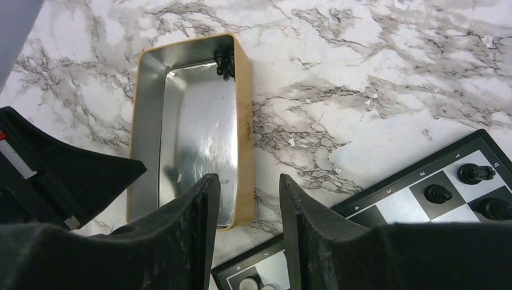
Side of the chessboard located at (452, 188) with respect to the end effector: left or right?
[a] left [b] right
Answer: b
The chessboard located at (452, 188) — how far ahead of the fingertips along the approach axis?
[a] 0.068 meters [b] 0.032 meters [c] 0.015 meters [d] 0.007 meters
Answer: b
